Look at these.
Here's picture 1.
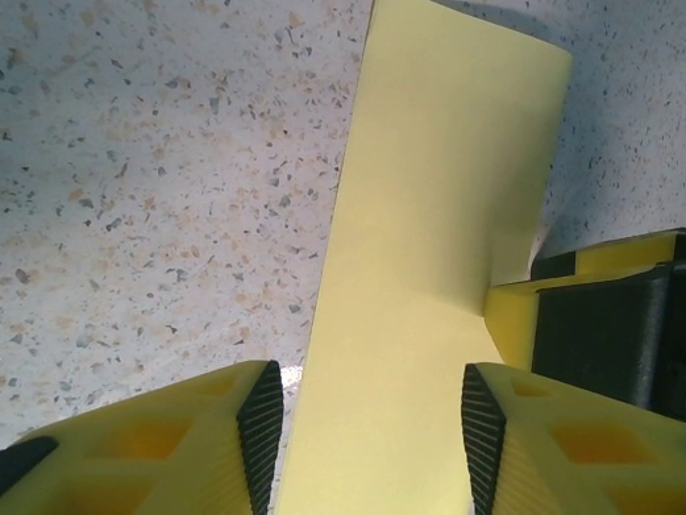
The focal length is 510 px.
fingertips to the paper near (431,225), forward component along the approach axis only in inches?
3.9 inches
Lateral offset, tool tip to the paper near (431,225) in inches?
0.9 inches to the right
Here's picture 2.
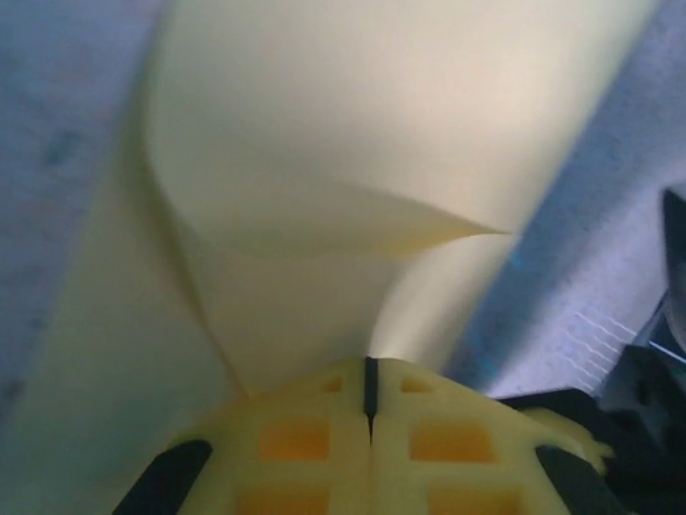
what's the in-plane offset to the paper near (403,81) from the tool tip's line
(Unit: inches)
0.2 inches to the right and 2.2 inches up
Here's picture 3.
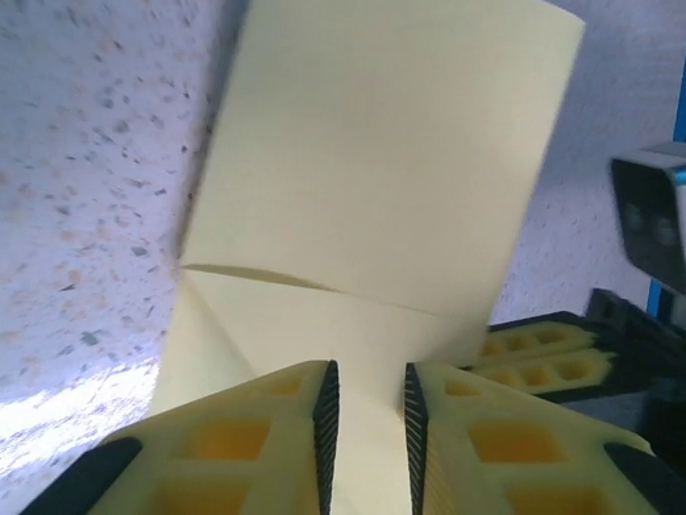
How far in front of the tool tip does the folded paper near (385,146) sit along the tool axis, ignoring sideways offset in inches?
3.0 inches
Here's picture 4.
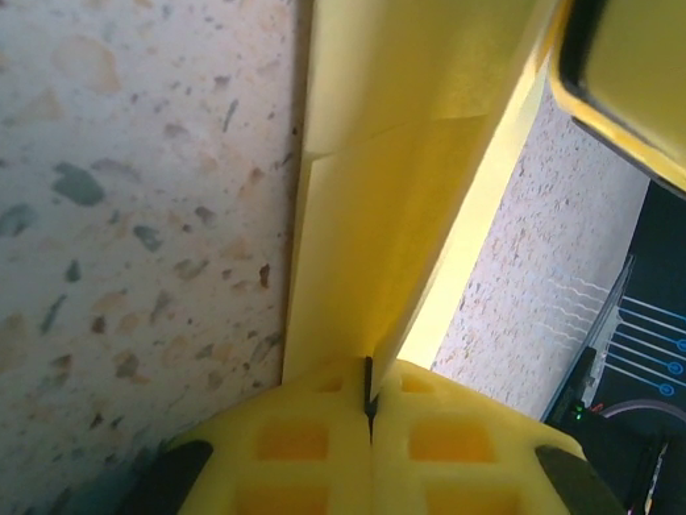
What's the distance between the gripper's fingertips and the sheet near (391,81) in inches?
2.1 inches
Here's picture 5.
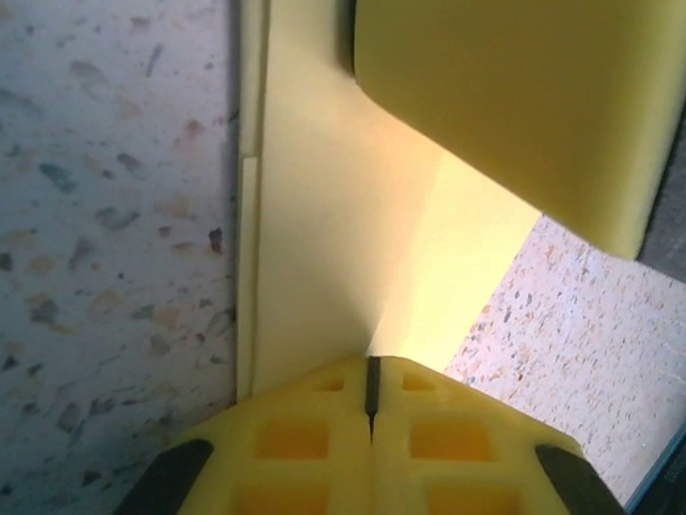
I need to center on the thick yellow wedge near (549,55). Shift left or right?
Right
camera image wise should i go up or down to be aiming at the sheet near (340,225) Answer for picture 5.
Up
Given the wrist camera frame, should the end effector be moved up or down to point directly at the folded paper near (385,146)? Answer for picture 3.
Up
